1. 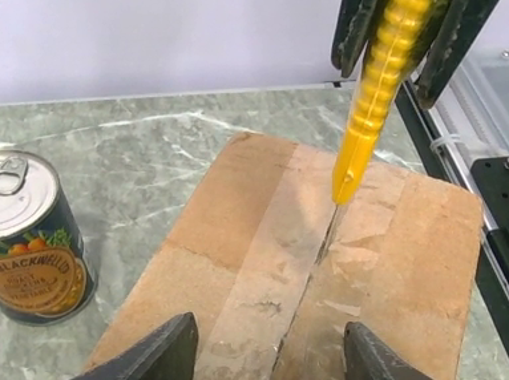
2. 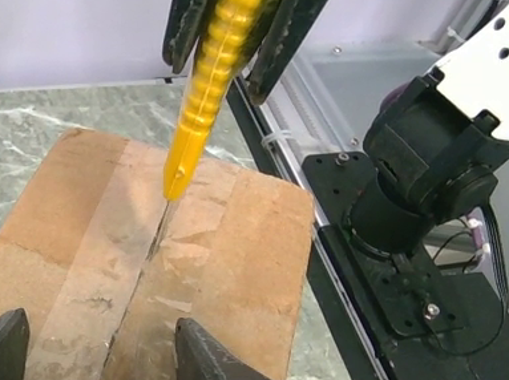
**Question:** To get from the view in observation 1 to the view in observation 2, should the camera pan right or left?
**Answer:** right

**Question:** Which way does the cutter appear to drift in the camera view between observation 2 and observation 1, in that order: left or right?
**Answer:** right

